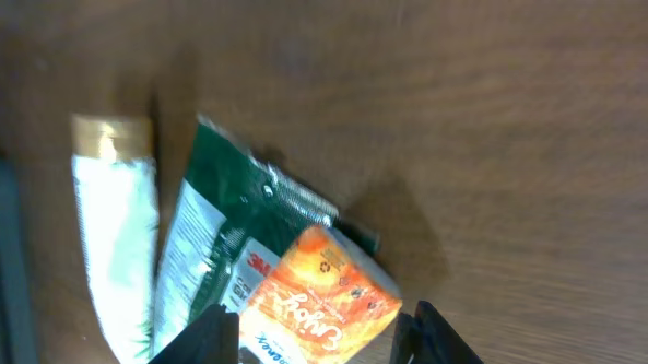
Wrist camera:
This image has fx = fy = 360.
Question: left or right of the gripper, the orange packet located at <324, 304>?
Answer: right

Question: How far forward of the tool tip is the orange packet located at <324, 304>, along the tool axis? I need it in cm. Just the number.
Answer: 5.0

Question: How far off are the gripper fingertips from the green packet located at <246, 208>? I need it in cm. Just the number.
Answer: 12.3

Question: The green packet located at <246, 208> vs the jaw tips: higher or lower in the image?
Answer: higher

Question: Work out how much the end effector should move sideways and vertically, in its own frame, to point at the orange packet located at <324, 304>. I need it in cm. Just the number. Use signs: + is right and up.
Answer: [1.2, -3.7]

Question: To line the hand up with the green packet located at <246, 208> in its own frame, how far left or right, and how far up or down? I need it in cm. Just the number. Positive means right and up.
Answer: [-3.0, -2.3]

